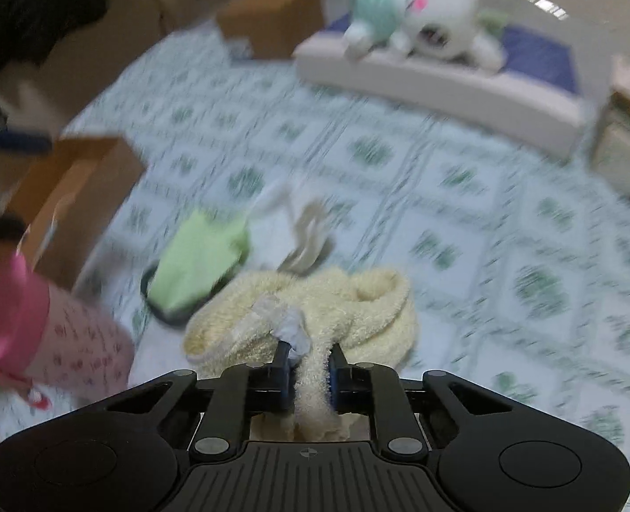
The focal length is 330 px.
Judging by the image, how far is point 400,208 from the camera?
28.6 cm

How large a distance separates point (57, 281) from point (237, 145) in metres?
0.266

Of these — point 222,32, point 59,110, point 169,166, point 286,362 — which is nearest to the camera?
point 286,362

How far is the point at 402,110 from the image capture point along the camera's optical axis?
35.3 cm

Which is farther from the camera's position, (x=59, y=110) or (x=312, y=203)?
(x=59, y=110)

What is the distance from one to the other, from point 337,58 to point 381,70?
0.058 meters

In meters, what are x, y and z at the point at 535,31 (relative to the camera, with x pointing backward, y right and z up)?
(-0.376, 0.385, 0.398)

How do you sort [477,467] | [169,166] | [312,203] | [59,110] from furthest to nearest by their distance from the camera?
[59,110] > [169,166] > [312,203] > [477,467]

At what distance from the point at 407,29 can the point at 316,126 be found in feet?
0.517

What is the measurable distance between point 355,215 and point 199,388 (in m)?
0.231

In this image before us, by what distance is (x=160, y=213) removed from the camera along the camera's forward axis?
33.5 cm

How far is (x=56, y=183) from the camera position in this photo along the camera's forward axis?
41.7cm

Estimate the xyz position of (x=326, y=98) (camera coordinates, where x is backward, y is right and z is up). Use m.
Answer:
(-0.388, 0.016, 0.202)

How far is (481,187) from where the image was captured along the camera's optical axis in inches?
11.07

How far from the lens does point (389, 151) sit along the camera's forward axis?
322 millimetres

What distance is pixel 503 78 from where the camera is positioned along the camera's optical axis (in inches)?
11.02

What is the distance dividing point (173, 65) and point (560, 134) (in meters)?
0.658

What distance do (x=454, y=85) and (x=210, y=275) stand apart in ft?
1.007

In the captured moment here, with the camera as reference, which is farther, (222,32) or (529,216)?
(222,32)

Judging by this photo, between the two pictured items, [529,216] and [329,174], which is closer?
[529,216]

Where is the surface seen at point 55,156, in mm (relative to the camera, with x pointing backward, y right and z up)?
(-402, -424, 171)

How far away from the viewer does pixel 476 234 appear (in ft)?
0.850

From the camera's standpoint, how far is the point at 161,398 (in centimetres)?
7.0
